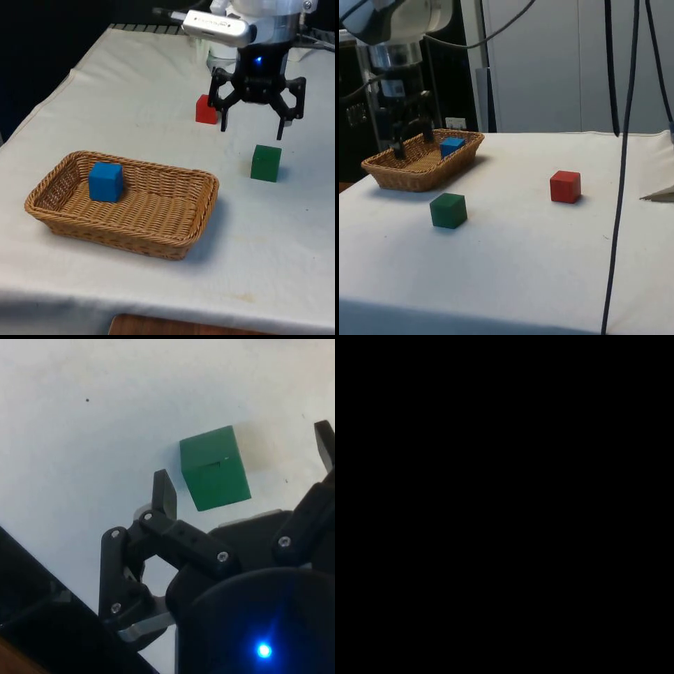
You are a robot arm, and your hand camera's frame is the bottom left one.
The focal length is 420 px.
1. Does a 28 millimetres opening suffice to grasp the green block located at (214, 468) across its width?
no
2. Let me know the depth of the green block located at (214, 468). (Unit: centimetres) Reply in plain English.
Seen from the camera, the green block located at (214, 468) lies at a depth of 35.3 centimetres.
